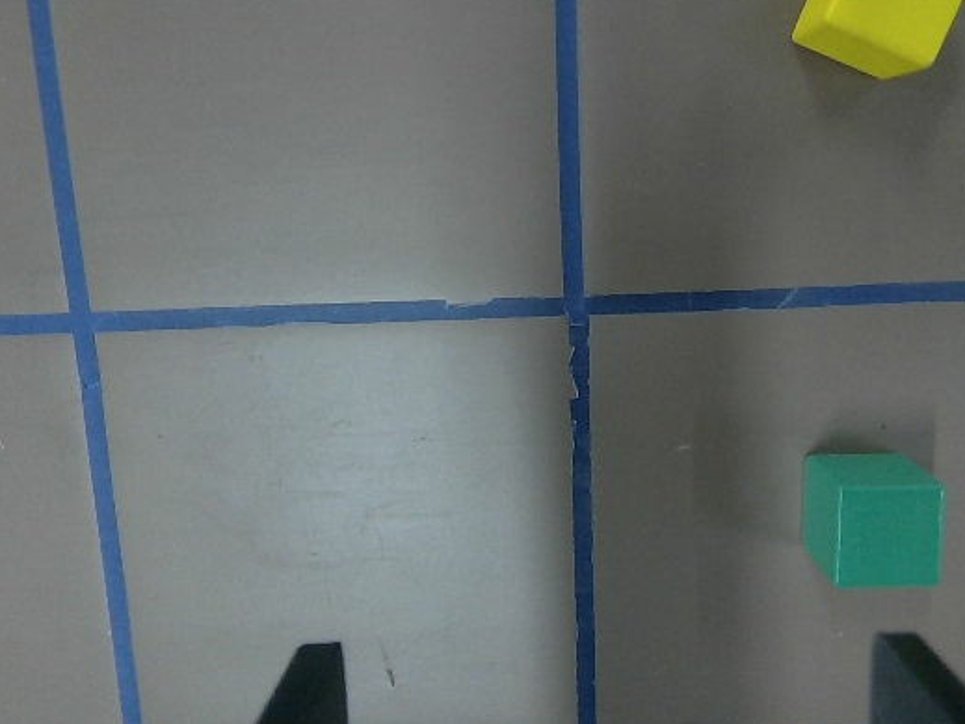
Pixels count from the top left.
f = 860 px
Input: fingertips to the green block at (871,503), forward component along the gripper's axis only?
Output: around 22.7 centimeters
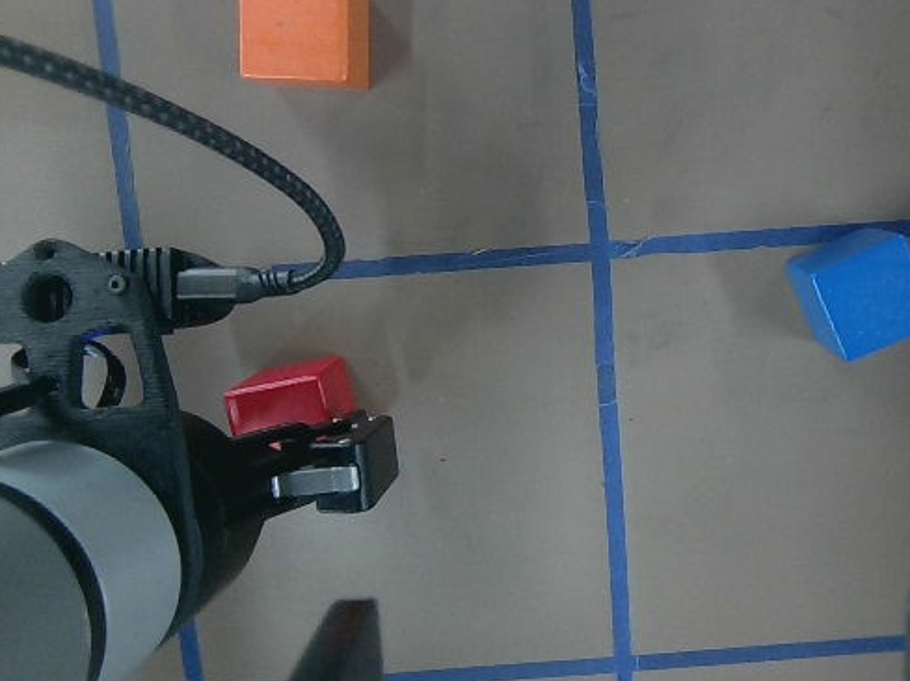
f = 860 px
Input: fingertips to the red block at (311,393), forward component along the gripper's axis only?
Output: around 26.0 centimeters
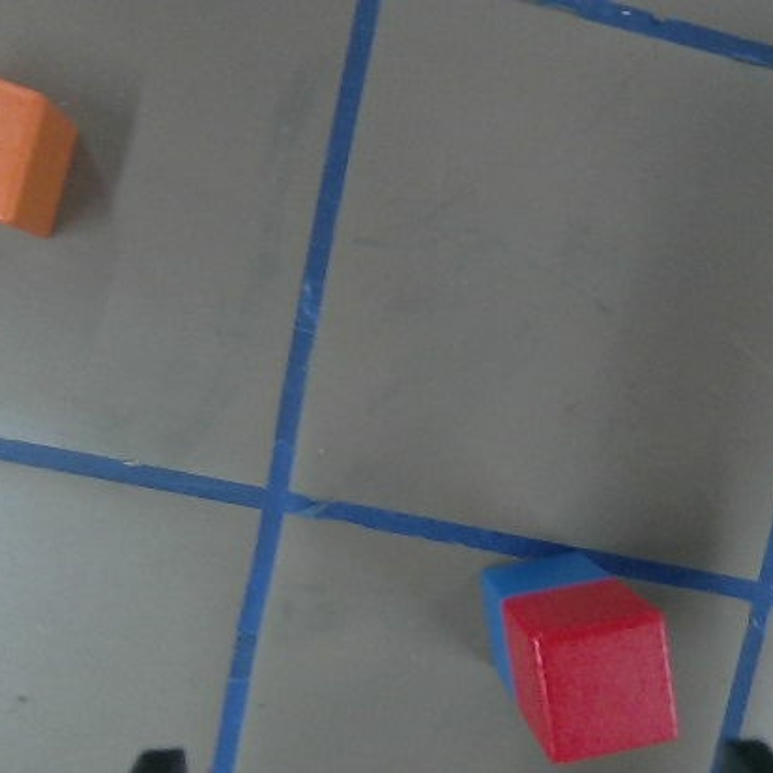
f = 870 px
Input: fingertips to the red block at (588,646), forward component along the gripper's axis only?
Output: around 15.3 centimeters
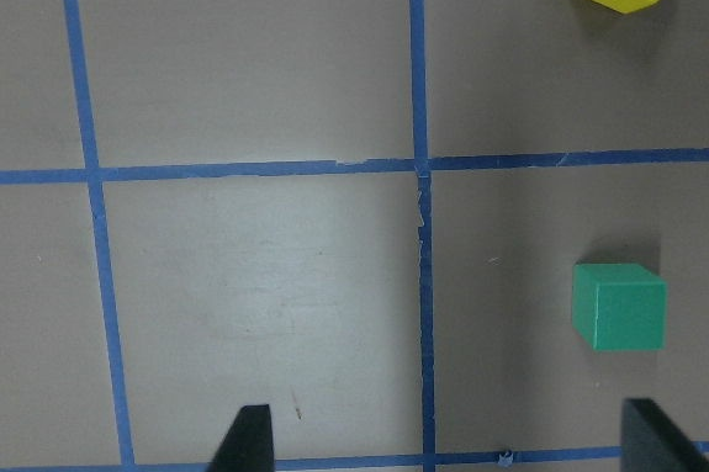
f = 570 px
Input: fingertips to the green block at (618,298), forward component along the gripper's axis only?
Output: around 22.8 centimeters
